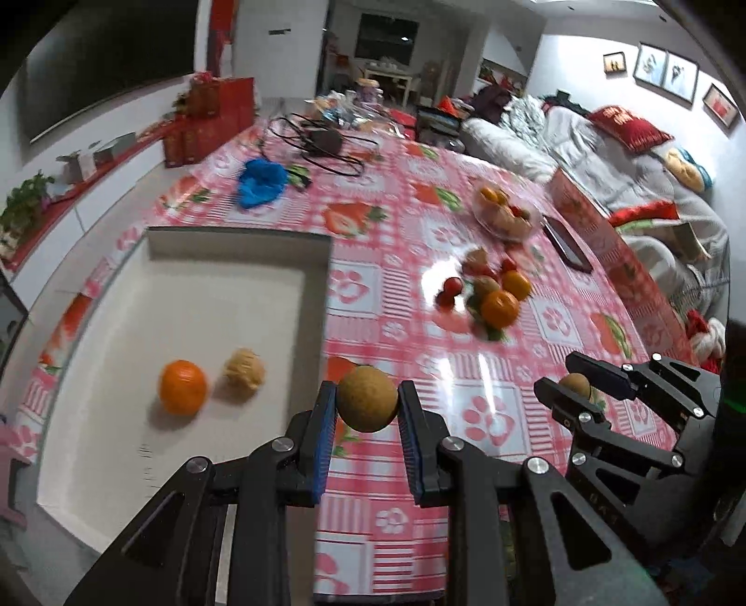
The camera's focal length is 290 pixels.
1. Is the round brown fruit located at x=367, y=404 wider than a width of 0.052 m? Answer yes or no.
No.
2. Which direction, right or left, would a robot push the blue cloth located at x=260, y=182 to get it to the black phone?
Right.
3. Thinking about the charger, would the round brown fruit located at x=367, y=404 need to go farther away from the camera or closer to the camera to end up in the same spot?
Farther.
4. is the round brown fruit located at x=367, y=404 left or right of the black phone in this picture?
Left.
5. What horizontal direction, left or right, takes the beige lumpy fruit located at x=244, y=369 to the black phone in this picture?
Right.
6. Which way does the blue cloth located at x=260, y=182 need to move relative to the camera to reach the beige lumpy fruit located at x=244, y=369, farther or closer?
Closer.
7. Which direction in the image, down or up, should the beige lumpy fruit located at x=244, y=369 be moved toward the black phone?
Up.
8. To end up at the black phone, does the beige lumpy fruit located at x=244, y=369 have to move farther from the camera or closer to it?
Farther.
